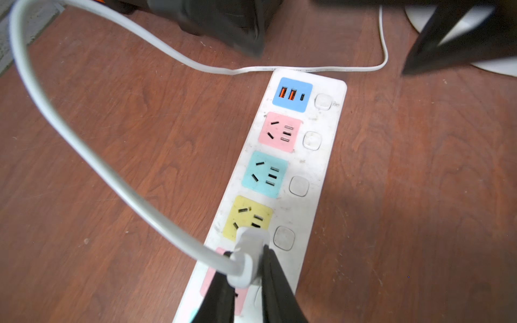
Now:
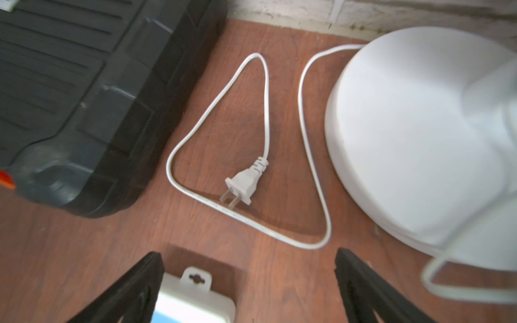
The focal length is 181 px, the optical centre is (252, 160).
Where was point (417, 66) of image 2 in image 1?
out of view
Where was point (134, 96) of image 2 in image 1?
out of view
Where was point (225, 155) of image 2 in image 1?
[319, 20]
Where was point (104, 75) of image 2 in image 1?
out of view
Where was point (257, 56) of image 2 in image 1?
out of view
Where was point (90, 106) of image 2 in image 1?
out of view
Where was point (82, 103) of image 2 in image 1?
out of view
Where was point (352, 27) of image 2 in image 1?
out of view
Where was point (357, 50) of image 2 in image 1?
out of view
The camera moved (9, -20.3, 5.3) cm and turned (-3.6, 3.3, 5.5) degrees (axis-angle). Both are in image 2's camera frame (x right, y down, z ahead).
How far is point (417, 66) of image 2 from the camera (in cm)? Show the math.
Same point in image 1: out of view, so can't triangulate
Depth ≈ 17.3 cm
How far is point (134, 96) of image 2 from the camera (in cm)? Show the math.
Same point in image 1: out of view, so can't triangulate
Depth ≈ 14.2 cm
